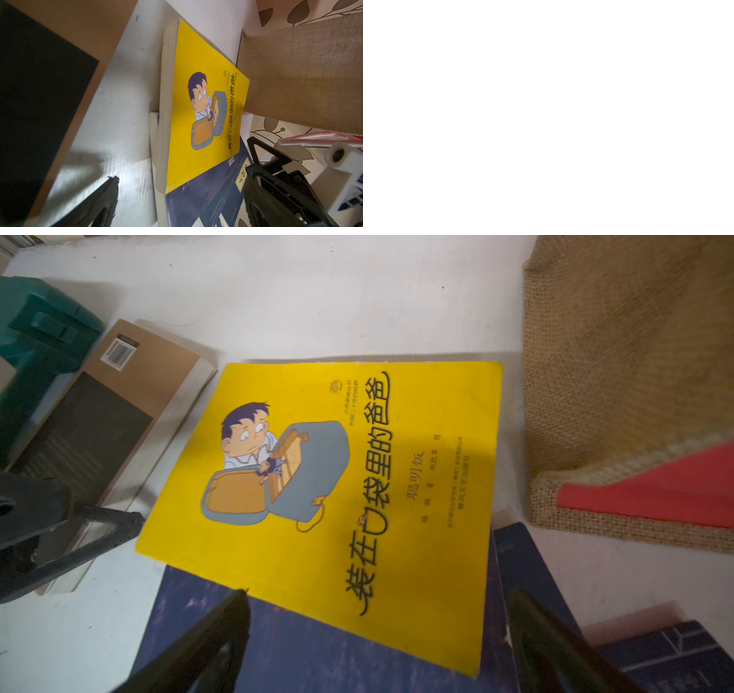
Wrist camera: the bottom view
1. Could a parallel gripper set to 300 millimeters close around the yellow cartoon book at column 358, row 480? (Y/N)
Y
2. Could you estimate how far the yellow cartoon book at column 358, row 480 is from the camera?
151 millimeters
